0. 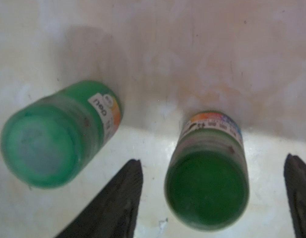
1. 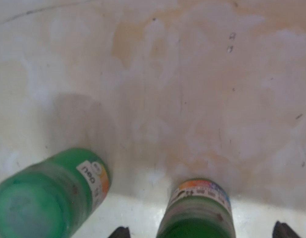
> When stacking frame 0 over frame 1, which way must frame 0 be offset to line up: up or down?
down
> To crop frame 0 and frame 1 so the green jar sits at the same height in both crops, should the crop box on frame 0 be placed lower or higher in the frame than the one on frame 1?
higher
